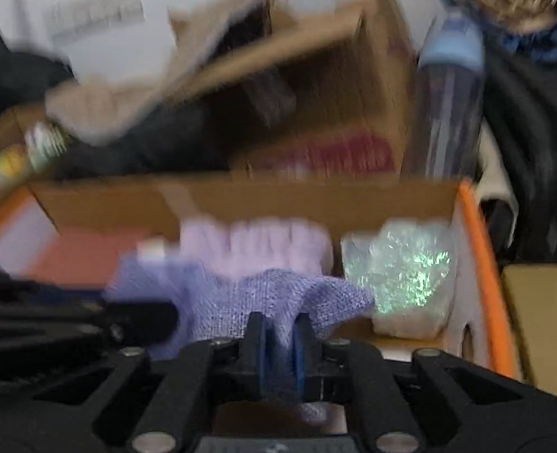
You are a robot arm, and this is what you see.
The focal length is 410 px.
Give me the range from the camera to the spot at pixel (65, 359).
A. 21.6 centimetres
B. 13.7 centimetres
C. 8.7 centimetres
C
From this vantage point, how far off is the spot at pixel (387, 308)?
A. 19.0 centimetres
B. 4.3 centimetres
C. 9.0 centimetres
A
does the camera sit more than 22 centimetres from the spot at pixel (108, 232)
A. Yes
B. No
A
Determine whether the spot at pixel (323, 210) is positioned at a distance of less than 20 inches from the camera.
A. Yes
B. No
A
